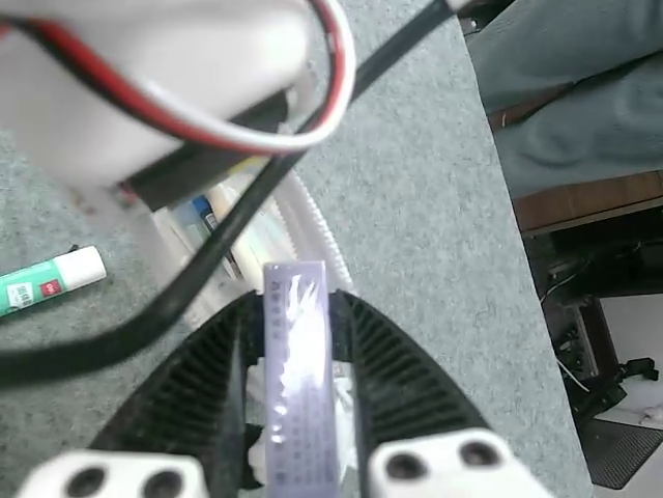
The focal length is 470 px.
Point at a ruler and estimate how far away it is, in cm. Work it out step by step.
Pixel: (298, 394)
Edge pixels: (265, 379), (332, 379)
Span in pixels = 332 − 265 = 67 px
True span ≈ 1.8 cm
Depth = focal length × true span ÷ span in pixels = 470 × 1.8 ÷ 67 = 12.6 cm
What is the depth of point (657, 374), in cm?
144.3
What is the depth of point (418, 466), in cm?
7.8
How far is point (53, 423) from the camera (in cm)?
24.0
